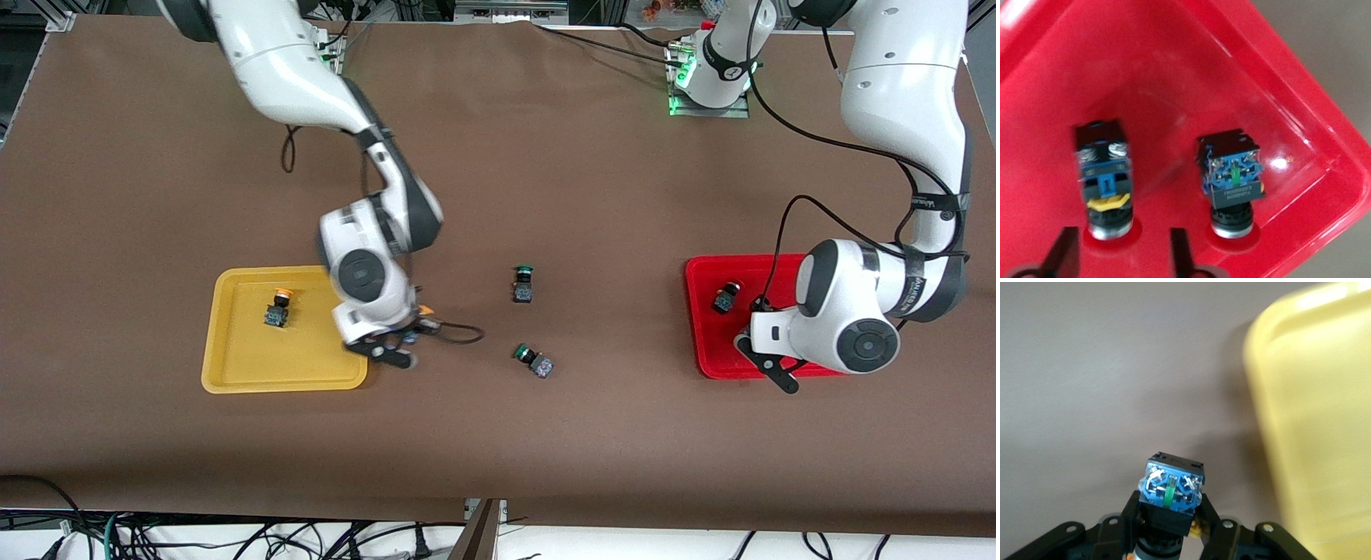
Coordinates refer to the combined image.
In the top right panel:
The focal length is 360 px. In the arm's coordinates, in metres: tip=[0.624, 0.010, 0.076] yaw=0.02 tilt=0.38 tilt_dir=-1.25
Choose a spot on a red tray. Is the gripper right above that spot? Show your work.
Red tray: pixel (1013, 117)
Spot straight below the gripper: (1118, 191)
Offset right in the picture ≈ -0.058 m
Offset up in the picture ≈ 0.030 m
Picture right, in the arm's axes = (cos(yaw), sin(yaw)) = (cos(0.02), sin(0.02)) = (1.000, 0.020)
Picture up, in the arm's axes = (-sin(yaw), cos(yaw)) = (-0.020, 1.000)
Move = offset right * picture right + offset up * picture up = -0.058 * (1.000, 0.020) + 0.030 * (-0.020, 1.000) = (-0.059, 0.029) m
New position = tip + move = (0.624, 0.010) + (-0.059, 0.029) = (0.565, 0.039) m
Distance to move = sqrt((-0.059)^2 + 0.029^2) = 0.066 m
Lined up (within 0.02 m)? 0.066 >= 0.02, so no
